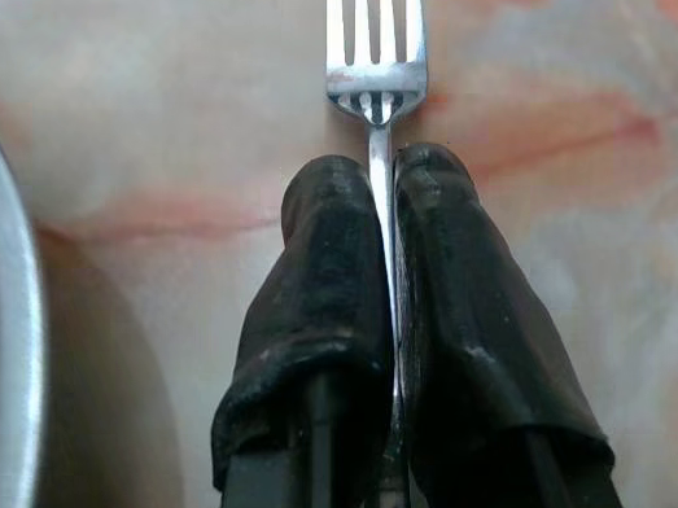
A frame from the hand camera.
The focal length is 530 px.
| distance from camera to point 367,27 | 14 cm |
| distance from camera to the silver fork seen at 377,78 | 13 cm |
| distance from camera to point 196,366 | 9 cm |
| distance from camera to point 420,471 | 7 cm |
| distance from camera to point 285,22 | 14 cm |
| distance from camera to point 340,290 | 7 cm |
